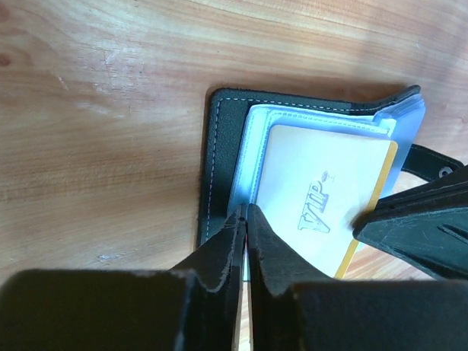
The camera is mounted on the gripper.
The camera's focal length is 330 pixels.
Input: Were the tan credit card located at (326, 168) exchanged with an item placed at the very middle of the picture, in which direction, right or left, would the item be carried?
Output: right
Input: Taking max over x of the image's centre point and the tan credit card located at (326, 168), which would be picked, the object or the centre?
Output: the object
